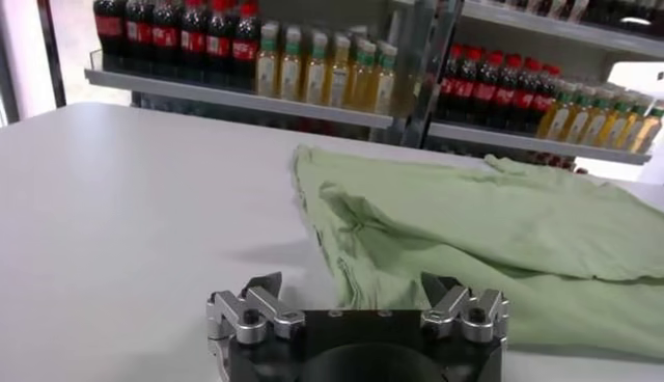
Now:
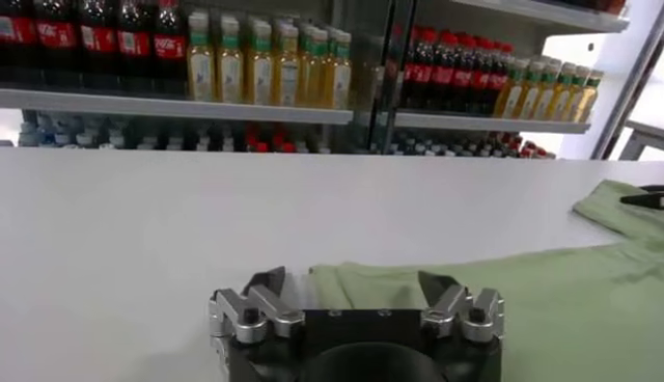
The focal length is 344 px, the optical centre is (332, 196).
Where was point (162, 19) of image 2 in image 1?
[241, 27]
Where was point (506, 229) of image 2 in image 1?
[454, 199]
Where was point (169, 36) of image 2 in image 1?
[244, 42]
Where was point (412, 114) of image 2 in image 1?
[447, 125]
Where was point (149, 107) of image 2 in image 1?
[222, 97]
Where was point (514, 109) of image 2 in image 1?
[559, 132]
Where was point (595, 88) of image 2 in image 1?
[658, 119]
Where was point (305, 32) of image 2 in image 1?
[358, 45]
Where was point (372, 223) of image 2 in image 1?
[346, 178]
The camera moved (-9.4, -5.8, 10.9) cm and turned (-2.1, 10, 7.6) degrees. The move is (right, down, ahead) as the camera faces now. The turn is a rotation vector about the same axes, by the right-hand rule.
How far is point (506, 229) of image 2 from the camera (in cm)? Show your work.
Same point in image 1: (454, 199)
Lens distortion: small
With the camera's turn undone = (454, 199) rotated by (2.1, -10, -7.6) degrees = (389, 175)
Disparity in x = 389 - 506 = -117 px
Pixels from centre = 389 - 332 = 57 px
Depth = (focal length * move right - pixels from centre * move ahead) / disparity = (344 * (-9.4) - 57 * 10.9) / (-117) = (-3233.6 - 621.3) / (-117) = -3854.9 / (-117) = 32.9 cm
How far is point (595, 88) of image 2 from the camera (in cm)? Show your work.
Same point in image 1: (658, 119)
Lens distortion: small
With the camera's turn undone = (658, 119) rotated by (2.1, -10, -7.6) degrees = (550, 83)
Disparity in x = 550 - 595 = -45 px
Pixels from centre = 550 - 332 = 218 px
Depth = (focal length * move right - pixels from centre * move ahead) / disparity = (344 * (-9.4) - 218 * 10.9) / (-45) = (-3233.6 - 2376.2) / (-45) = -5609.8 / (-45) = 124.7 cm
